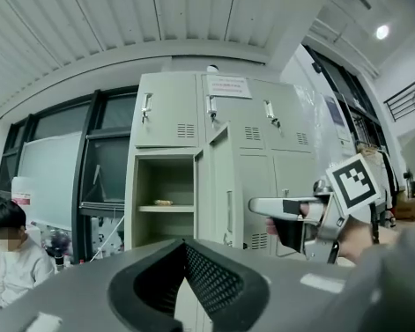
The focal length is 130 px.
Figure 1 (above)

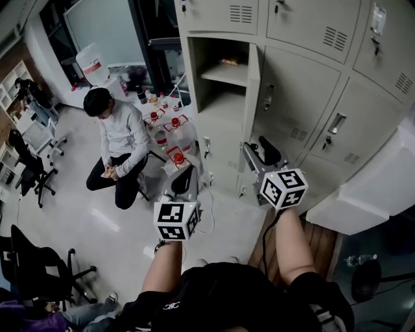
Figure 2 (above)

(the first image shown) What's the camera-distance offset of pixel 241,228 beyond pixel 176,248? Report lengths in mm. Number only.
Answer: 154
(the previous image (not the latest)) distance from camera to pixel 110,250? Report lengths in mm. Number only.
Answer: 1118
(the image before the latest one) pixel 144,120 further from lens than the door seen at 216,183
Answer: yes
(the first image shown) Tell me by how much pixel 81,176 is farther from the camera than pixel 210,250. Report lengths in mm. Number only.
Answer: 953
